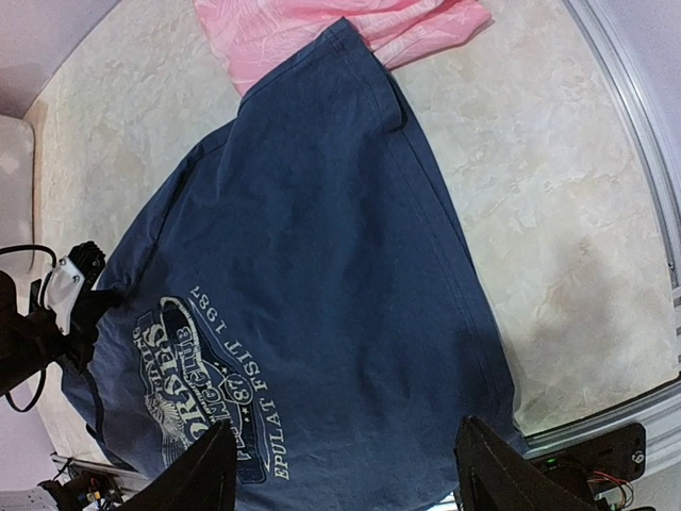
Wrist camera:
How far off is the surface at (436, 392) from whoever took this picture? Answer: 11.6 inches.
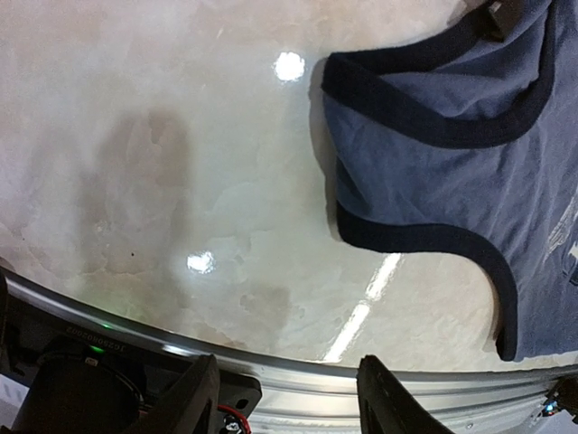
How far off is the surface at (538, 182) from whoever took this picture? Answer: 6.5 inches.
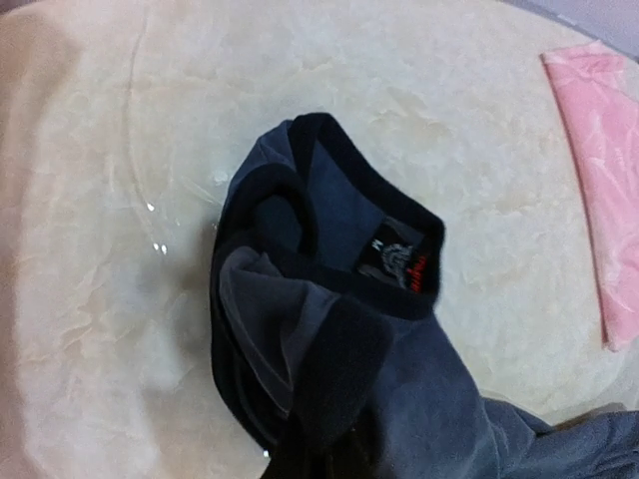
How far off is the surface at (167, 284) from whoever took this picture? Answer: 6.3 inches.
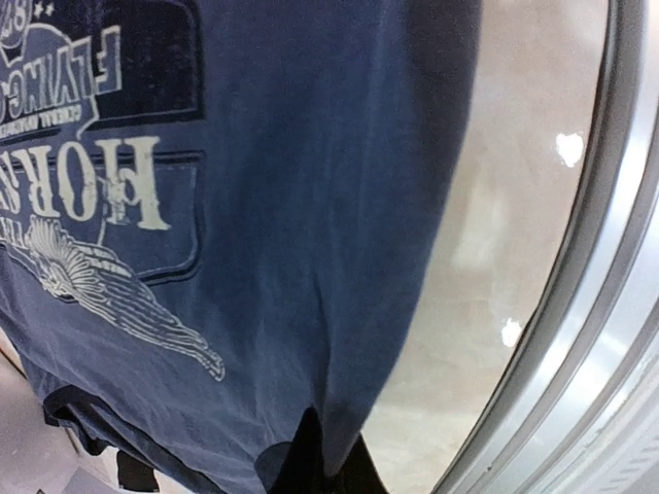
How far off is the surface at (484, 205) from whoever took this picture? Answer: 3.7 inches.
